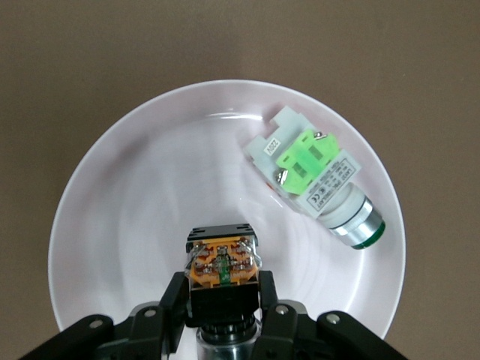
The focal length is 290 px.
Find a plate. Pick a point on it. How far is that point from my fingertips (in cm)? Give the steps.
Where the fingertips would meet: at (222, 286), depth ~ 16.4 cm
Plate: at (169, 172), depth ~ 15.6 cm
Ahead = object depth - fingertip depth = 15.6 - 16.4 = -0.8 cm
Right of the fingertips ~ -2.8 cm
Down from the fingertips ~ -6.5 cm
Straight-line distance = sqrt(ahead**2 + right**2 + down**2) = sqrt((-0.8)**2 + (-2.8)**2 + (-6.5)**2) = 7.1 cm
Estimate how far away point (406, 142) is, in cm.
18.1
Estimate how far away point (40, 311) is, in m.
0.152
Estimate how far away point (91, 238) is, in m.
0.148
